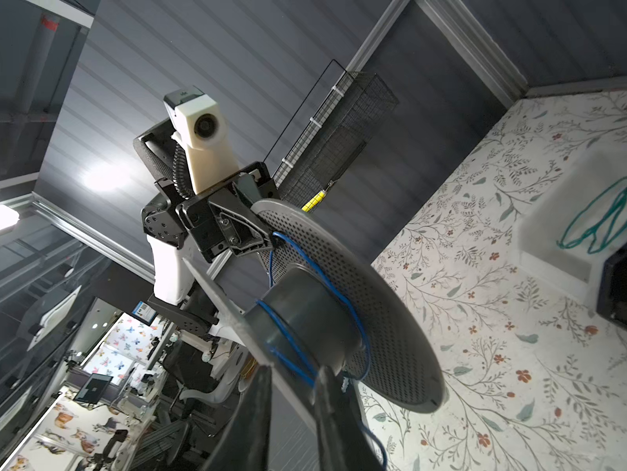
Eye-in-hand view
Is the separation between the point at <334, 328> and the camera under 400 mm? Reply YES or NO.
YES

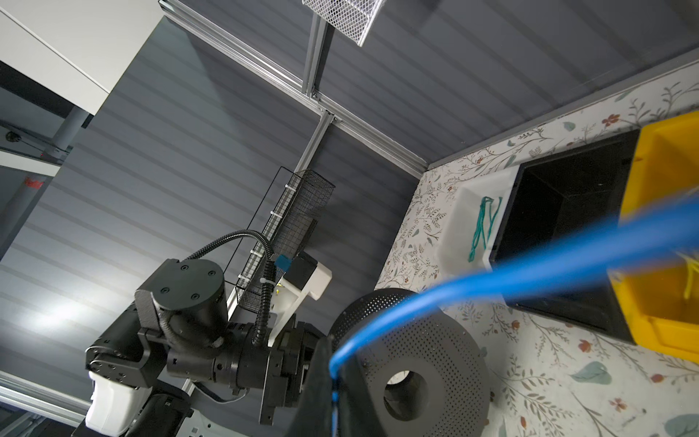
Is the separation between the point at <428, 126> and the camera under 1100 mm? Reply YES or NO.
YES

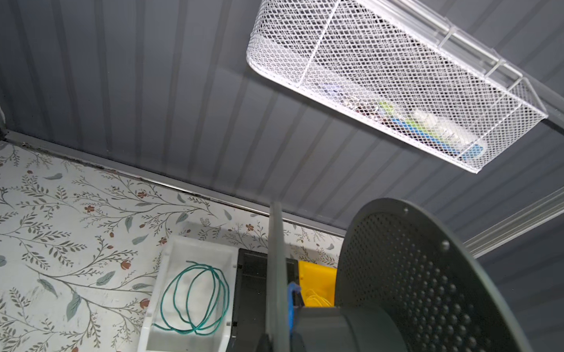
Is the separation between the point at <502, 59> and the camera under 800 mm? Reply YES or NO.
YES

